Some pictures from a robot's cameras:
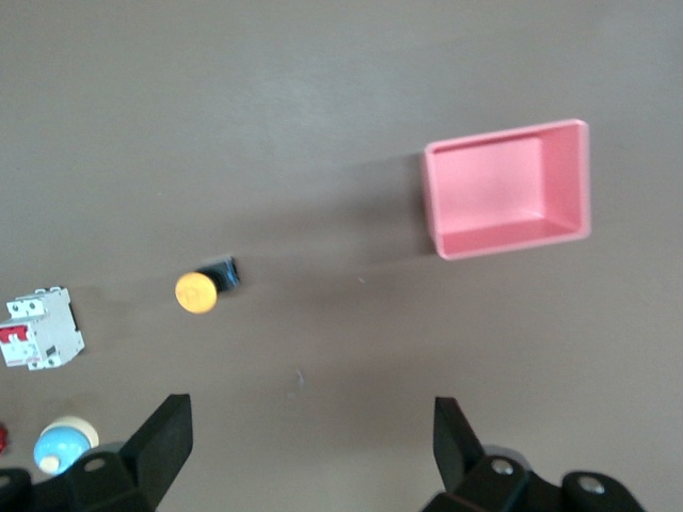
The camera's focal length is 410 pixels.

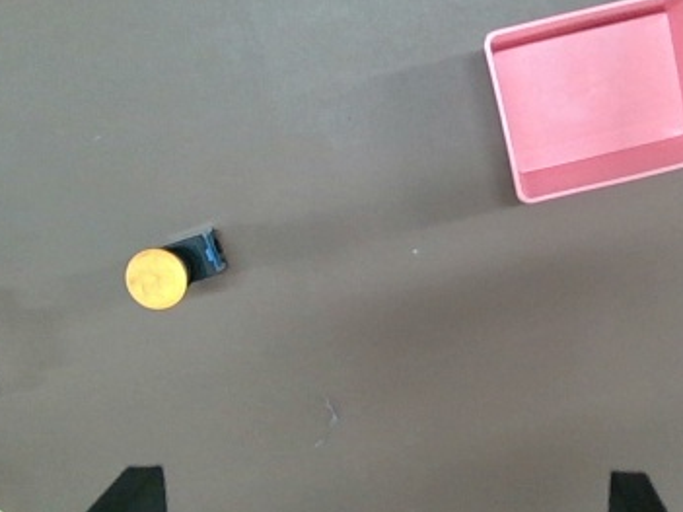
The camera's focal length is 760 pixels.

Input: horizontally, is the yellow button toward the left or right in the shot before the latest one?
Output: left
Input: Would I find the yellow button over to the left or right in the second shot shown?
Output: left
